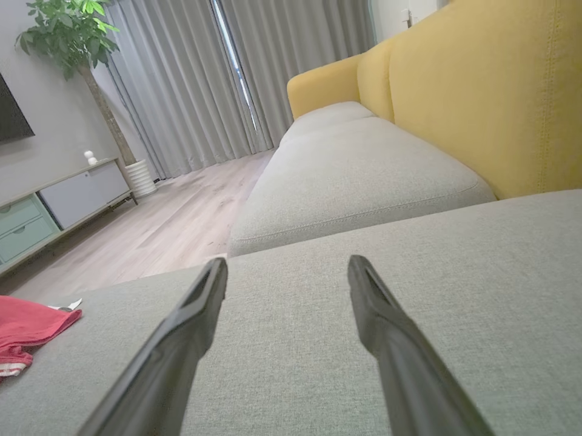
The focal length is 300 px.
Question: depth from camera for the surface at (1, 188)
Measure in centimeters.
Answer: 208.2 centimeters.

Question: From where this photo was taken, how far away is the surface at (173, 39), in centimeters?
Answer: 338.2 centimeters.

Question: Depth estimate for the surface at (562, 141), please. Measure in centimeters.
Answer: 46.8 centimeters.

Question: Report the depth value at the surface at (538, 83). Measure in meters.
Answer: 0.462 meters.

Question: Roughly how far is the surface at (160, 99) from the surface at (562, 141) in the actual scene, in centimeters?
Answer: 396.2 centimeters.

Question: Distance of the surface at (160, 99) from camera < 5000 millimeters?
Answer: Yes.

